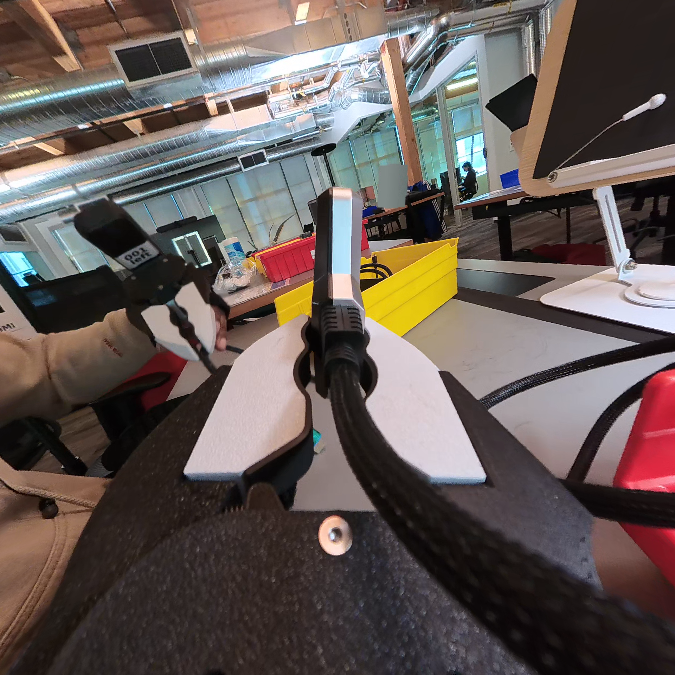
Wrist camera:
[request] The spot at 101,139 and the spot at 501,509: which of them is farther from the lens?
1) the spot at 101,139 2) the spot at 501,509
[reply] 1
[request] Which one's nearer, the spot at 194,254 or the spot at 578,19?
1) the spot at 578,19 2) the spot at 194,254
[reply] 1
[request] distance camera the spot at 637,243
1) 2.13 metres 2) 1.40 metres 3) 0.92 metres
[reply] 1
[request] Need depth of the spot at 545,80 from the camera.
1) 0.37 metres 2) 0.08 metres 3) 0.22 metres 4) 0.14 metres
[reply] 1
[request] How far is the spot at 542,6 from the spot at 194,254?
1) 16.88 metres 2) 30.51 metres 3) 9.34 metres 4) 5.17 metres
[reply] 4
